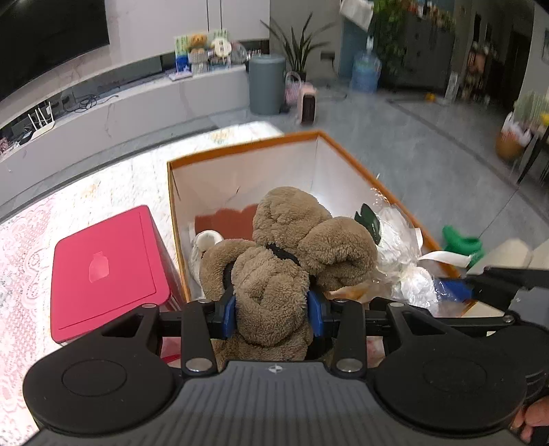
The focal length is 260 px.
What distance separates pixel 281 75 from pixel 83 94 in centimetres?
142.2

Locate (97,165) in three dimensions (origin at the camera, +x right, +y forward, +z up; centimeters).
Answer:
(-112.8, 127.7, 41.0)

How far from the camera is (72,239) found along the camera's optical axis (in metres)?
0.191

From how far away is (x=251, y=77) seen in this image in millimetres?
1474

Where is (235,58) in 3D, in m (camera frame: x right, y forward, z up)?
(-0.306, 1.543, 1.251)

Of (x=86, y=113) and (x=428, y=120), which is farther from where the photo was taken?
(x=428, y=120)

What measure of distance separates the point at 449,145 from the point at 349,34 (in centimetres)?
140.5

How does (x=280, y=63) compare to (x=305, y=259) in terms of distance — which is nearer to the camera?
(x=305, y=259)

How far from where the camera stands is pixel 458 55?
2232 millimetres

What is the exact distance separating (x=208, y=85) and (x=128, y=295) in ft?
5.553

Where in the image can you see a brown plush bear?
[285,261]

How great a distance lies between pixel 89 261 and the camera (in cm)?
17.9

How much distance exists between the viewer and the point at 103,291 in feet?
0.535

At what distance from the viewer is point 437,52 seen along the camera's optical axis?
2038 millimetres

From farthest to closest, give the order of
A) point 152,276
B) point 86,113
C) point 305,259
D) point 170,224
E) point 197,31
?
1. point 197,31
2. point 86,113
3. point 170,224
4. point 152,276
5. point 305,259

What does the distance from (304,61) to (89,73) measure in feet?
5.252

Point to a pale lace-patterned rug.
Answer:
(21,247)

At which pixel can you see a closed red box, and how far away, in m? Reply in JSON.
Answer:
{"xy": [103, 268], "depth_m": 0.176}

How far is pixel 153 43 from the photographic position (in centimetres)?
124.8

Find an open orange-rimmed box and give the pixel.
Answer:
(240,151)

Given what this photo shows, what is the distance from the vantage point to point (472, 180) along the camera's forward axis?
3.953 ft
